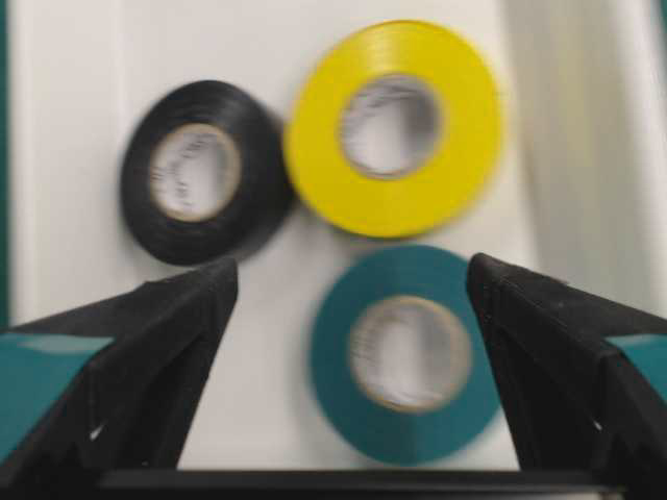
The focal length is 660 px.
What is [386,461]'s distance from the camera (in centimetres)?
20.8

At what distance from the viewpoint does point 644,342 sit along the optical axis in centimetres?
9.8

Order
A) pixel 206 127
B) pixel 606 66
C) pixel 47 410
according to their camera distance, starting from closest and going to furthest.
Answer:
pixel 47 410
pixel 606 66
pixel 206 127

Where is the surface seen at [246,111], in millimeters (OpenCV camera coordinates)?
(-28, -48, 241)

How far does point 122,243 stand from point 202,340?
0.457ft

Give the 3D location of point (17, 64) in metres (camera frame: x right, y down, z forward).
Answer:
(-0.118, -0.070, 0.254)

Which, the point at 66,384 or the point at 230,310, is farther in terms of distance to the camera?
the point at 230,310

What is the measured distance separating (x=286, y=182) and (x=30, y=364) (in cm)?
15.4

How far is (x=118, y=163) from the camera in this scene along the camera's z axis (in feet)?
0.911

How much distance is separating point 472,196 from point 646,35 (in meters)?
0.066

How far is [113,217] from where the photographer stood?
27.2 centimetres

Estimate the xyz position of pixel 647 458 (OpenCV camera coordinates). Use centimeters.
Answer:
(4.1, 2.7, 8.3)

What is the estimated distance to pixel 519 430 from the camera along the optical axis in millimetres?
127

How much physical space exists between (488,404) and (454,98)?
0.319ft

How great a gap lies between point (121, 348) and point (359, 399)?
123 millimetres

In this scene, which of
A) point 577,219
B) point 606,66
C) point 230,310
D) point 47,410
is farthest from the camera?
point 577,219

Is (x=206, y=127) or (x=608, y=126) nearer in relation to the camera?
(x=608, y=126)

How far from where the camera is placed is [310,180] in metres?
0.228

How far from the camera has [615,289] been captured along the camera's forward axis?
0.660ft

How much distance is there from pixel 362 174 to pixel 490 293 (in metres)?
0.093

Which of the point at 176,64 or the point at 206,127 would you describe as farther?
the point at 176,64

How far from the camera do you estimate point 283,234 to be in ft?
0.819

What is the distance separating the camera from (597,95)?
0.199m
